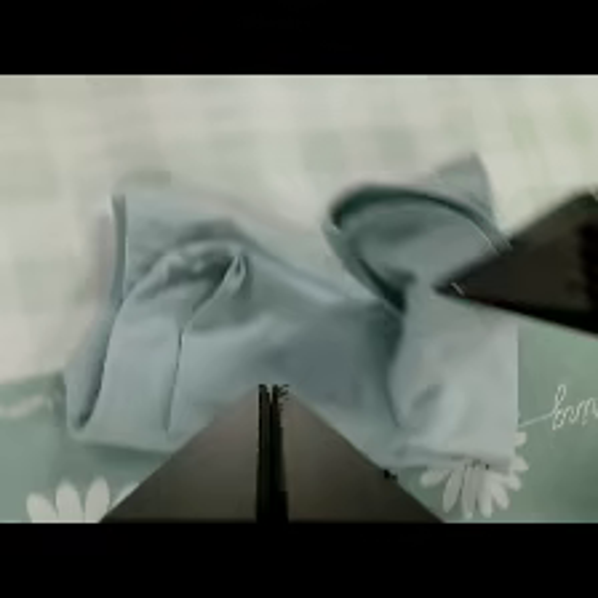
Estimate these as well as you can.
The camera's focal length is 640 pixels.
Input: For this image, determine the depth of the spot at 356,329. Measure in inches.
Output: 19.4 inches from the camera.
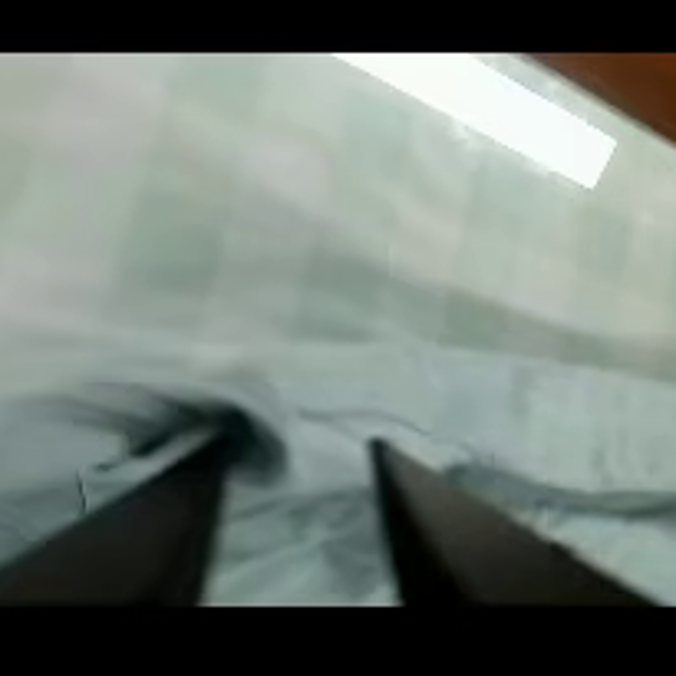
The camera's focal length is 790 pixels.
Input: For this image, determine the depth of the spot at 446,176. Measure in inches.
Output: 15.3 inches from the camera.
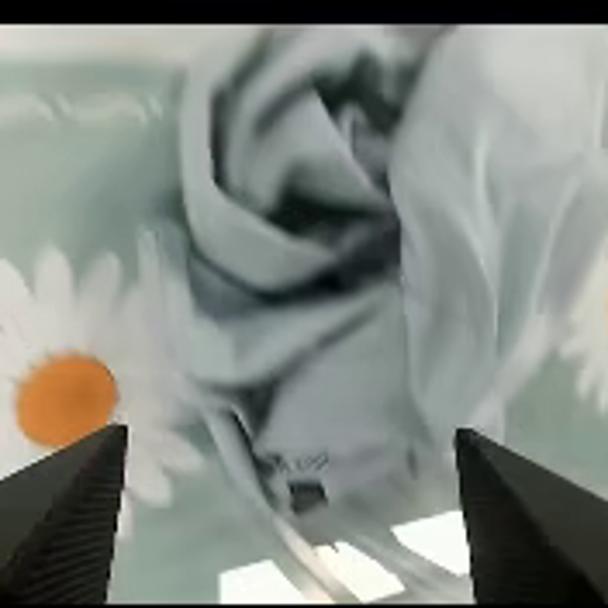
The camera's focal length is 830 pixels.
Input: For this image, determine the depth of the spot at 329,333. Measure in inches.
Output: 14.5 inches from the camera.
